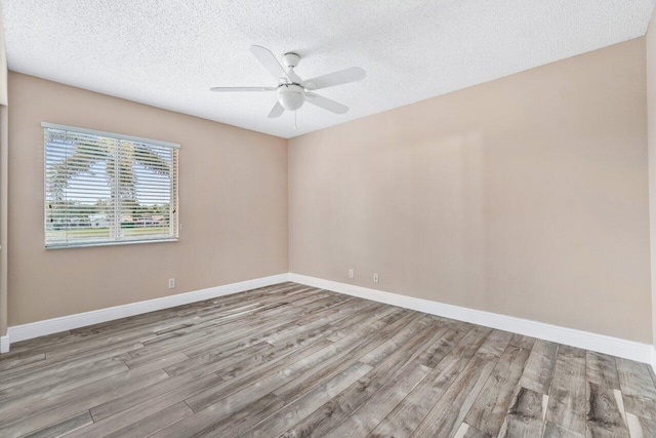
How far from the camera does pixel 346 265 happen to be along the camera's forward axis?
445cm

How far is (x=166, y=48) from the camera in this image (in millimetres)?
2432

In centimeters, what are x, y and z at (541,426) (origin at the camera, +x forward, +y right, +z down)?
(168, 123, 119)

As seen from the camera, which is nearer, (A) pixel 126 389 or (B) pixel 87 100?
(A) pixel 126 389

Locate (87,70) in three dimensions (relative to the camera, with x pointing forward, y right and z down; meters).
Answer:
(2.77, -2.28, -1.41)

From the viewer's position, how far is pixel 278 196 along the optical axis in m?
5.15

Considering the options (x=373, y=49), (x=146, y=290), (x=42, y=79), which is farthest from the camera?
(x=146, y=290)

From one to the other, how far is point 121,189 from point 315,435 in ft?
11.0

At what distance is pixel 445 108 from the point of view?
3416 millimetres

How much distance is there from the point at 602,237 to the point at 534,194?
62cm

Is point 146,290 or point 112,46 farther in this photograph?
point 146,290

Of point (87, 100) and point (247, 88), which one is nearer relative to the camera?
point (247, 88)

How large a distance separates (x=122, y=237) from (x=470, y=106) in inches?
168

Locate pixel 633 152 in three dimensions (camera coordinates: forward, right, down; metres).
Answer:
(2.39, 2.50, -0.54)

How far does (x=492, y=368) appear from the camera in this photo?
229 cm

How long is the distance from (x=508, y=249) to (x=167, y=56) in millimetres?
3713

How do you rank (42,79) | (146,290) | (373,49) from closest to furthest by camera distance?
1. (373,49)
2. (42,79)
3. (146,290)

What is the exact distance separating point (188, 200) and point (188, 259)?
2.64ft

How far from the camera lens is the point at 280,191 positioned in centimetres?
518

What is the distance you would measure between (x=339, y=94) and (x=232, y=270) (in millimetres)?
2964

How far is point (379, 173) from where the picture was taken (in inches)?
159

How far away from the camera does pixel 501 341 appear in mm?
2764

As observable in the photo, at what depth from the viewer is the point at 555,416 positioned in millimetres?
1751
